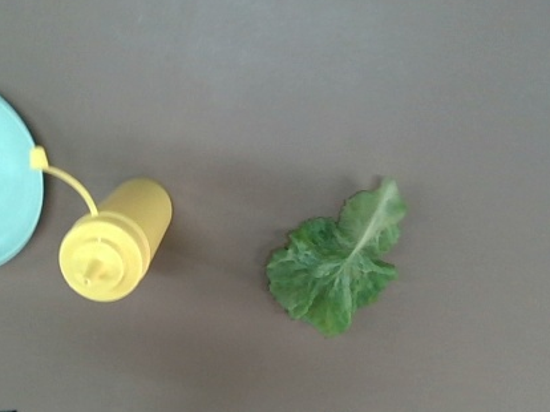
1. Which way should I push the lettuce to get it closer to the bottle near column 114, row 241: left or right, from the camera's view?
left
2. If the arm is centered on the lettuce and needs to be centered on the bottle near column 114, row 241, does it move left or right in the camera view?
left
